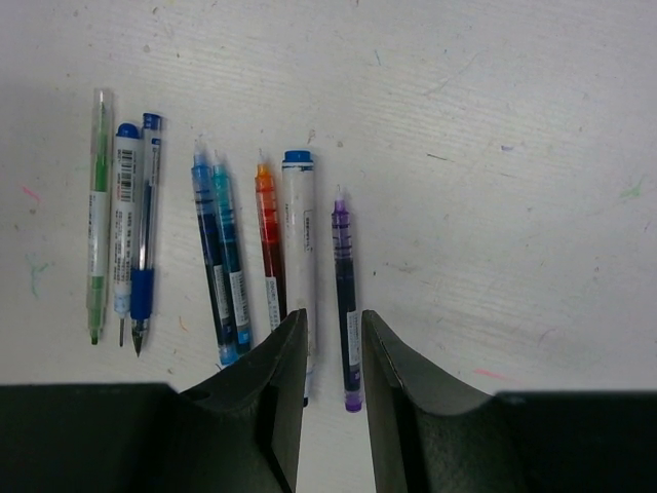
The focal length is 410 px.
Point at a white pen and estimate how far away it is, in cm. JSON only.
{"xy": [298, 164], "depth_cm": 19.2}
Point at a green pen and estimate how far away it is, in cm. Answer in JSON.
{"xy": [101, 136], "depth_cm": 21.2}
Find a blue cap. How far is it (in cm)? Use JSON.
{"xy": [128, 130], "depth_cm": 20.6}
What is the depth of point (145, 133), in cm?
20.8
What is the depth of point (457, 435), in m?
0.043
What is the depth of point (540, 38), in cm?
18.0
